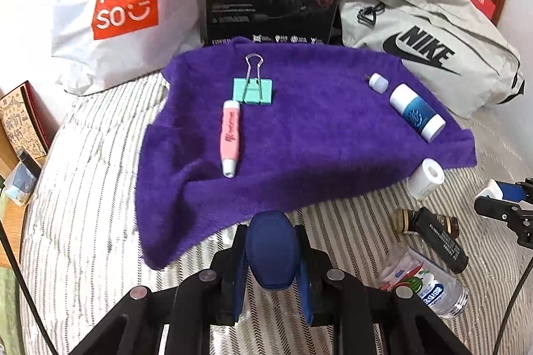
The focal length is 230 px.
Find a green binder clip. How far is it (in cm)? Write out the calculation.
Pixel: (249, 89)
Edge pixels: (235, 77), (271, 79)
Apparent size = sqrt((271 - 235)^2 + (79 - 77)^2) = 36 px
Physical size: about 3.8 cm
Distance from the camera = focal length * physical size / apparent size = 230 * 3.8 / 36 = 24.3 cm
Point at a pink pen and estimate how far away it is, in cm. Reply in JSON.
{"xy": [231, 123], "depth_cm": 20.3}
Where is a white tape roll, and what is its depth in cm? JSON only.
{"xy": [426, 178], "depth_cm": 17.1}
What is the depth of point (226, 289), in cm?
7.2
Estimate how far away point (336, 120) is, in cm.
23.6
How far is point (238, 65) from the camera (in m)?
0.27
